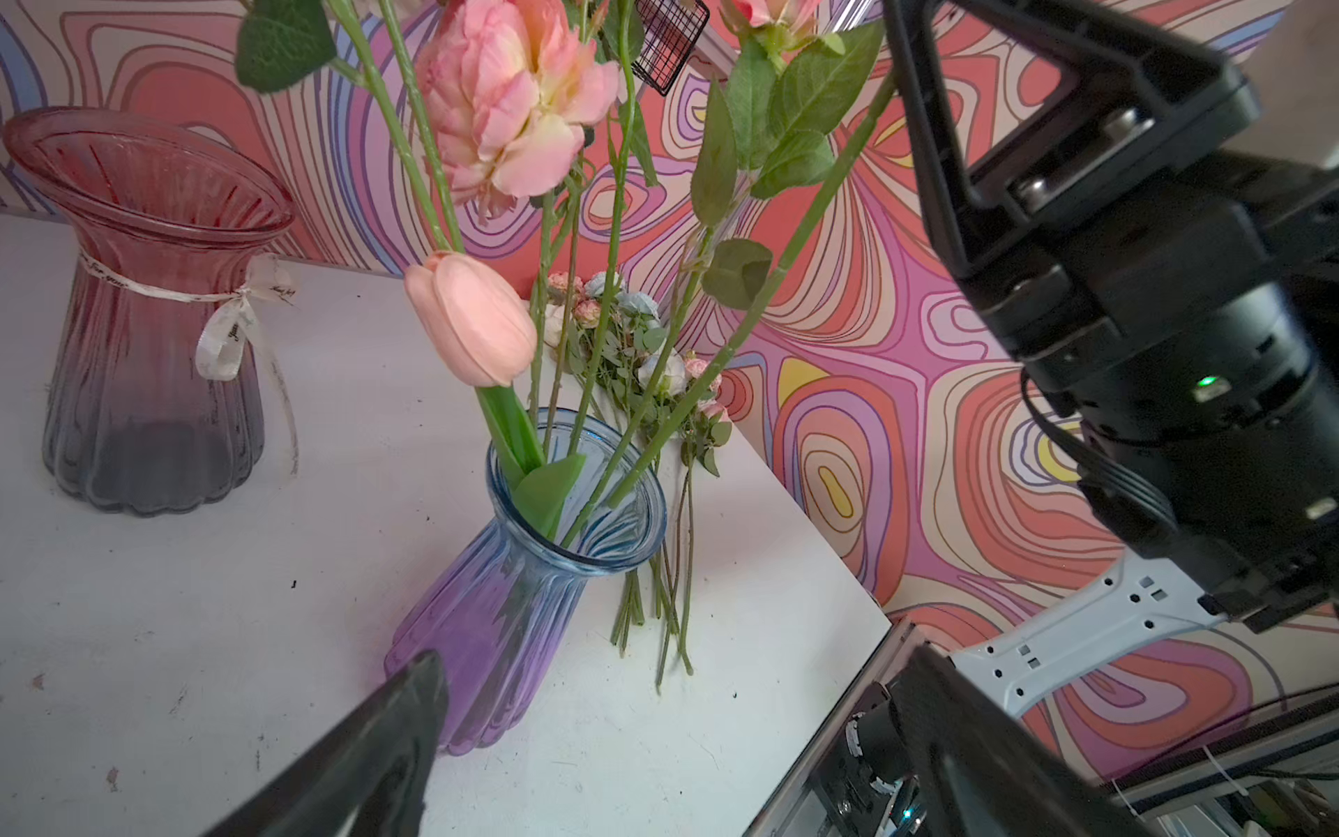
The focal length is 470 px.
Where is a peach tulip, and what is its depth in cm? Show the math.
Pixel: (471, 312)
Opposite edges: (432, 341), (516, 293)
Span in the image = √((516 − 432)² + (341 − 293)²) = 97 px
Real span ≈ 3.2 cm
Depth = focal length × real span / span in the image = 470 × 3.2 / 97 = 15.5 cm
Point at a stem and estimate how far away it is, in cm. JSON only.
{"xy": [439, 172], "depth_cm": 17.0}
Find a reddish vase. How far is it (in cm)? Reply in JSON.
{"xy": [155, 437], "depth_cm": 28.4}
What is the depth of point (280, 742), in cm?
27.6
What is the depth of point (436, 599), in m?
0.284
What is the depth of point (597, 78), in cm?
17.1
